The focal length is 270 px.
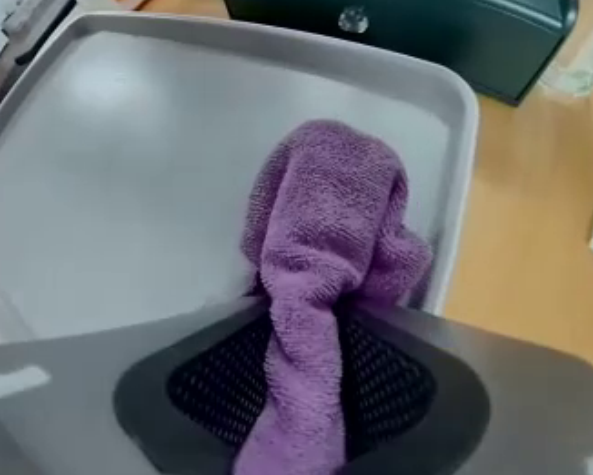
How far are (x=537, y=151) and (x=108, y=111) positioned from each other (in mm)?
317

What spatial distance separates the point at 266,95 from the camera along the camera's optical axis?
15.8 cm

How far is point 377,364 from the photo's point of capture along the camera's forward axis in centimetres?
8.7

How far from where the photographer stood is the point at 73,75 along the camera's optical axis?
7.50 inches

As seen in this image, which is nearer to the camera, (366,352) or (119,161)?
(366,352)

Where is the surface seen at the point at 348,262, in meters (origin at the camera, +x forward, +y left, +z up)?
(0.104, -0.019, -0.010)

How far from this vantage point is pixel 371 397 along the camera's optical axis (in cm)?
9.2

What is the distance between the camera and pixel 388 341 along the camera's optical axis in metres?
0.080

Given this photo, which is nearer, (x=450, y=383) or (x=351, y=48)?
(x=450, y=383)

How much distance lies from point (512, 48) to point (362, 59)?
0.092 metres

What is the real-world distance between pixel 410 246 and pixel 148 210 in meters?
0.144

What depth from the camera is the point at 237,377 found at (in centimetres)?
9.3

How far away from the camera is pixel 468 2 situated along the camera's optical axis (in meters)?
0.094

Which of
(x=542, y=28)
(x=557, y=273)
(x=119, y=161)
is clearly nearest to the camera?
(x=542, y=28)

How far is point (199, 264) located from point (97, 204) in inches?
3.42

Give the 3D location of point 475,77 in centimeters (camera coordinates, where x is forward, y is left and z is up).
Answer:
(13.8, -12.1, 10.0)

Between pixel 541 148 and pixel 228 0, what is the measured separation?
0.269 metres

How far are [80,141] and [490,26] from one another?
290mm

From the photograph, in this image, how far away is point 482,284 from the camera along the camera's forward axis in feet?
0.445

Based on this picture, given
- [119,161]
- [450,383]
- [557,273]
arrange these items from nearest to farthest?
[450,383], [557,273], [119,161]

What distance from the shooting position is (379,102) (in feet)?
0.480

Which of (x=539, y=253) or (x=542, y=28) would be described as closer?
(x=542, y=28)

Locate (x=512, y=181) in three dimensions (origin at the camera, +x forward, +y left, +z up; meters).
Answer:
(0.140, -0.135, 0.028)
